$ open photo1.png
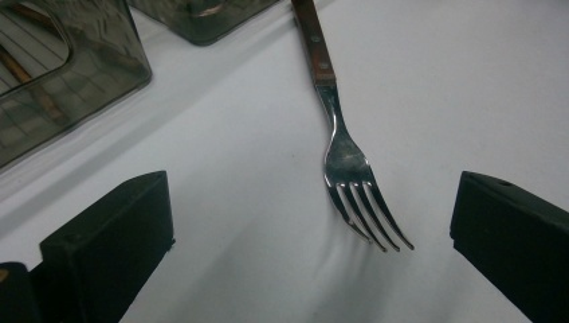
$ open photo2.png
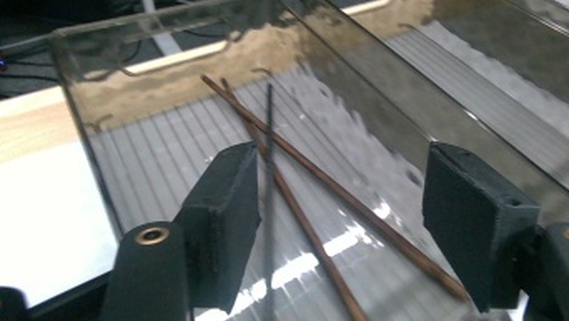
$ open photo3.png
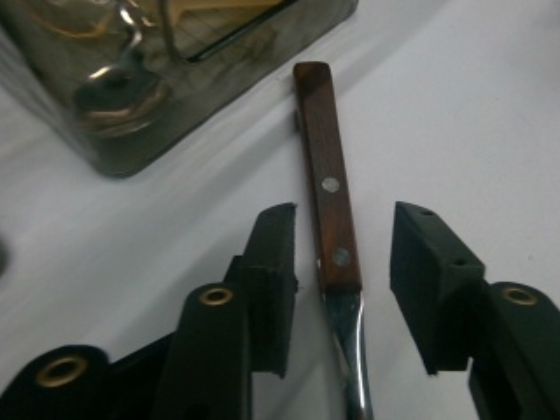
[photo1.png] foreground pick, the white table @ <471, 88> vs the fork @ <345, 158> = fork
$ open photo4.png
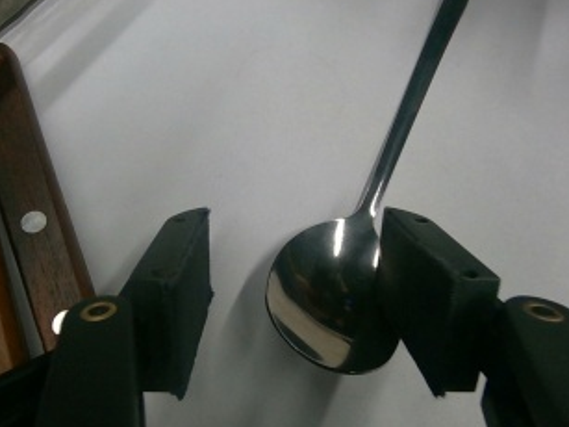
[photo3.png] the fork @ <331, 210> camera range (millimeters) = 128
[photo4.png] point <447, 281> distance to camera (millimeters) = 69
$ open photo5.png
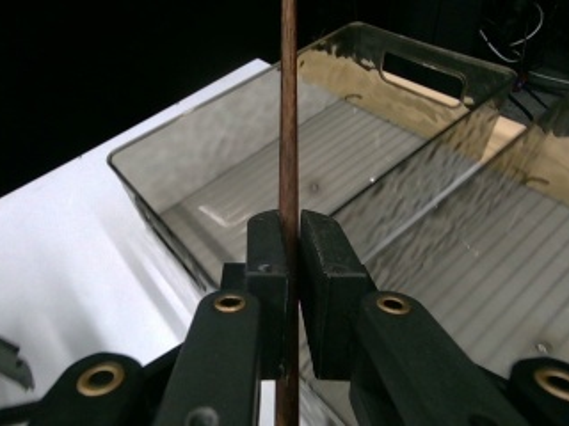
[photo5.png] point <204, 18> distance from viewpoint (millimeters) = 650
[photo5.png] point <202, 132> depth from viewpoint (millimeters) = 316
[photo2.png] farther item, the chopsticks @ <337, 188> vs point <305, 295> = chopsticks @ <337, 188>
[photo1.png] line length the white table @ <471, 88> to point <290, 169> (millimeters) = 136
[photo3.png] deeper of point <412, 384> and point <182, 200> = point <182, 200>
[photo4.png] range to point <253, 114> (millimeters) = 136
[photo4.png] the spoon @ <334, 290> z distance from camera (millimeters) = 95
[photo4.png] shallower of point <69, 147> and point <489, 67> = point <69, 147>
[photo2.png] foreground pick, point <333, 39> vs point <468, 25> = point <333, 39>
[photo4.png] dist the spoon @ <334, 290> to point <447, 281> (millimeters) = 32
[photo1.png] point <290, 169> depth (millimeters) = 145
